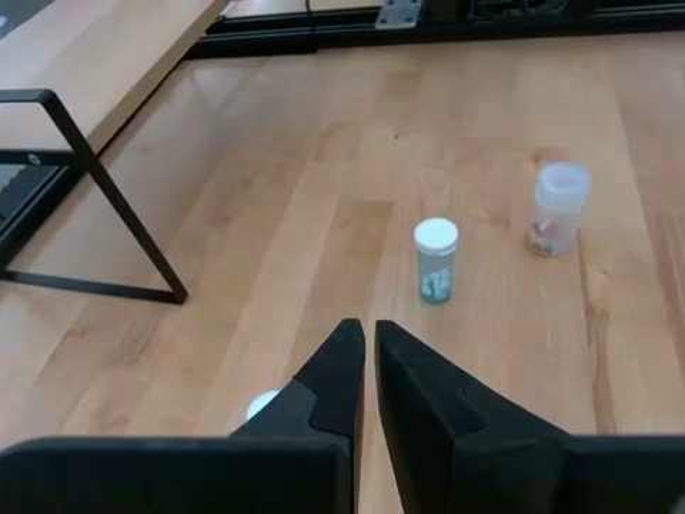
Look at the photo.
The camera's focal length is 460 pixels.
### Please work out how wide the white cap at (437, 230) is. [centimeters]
Roughly 2.5 centimeters.

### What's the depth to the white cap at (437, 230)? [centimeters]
Roughly 28.4 centimeters.

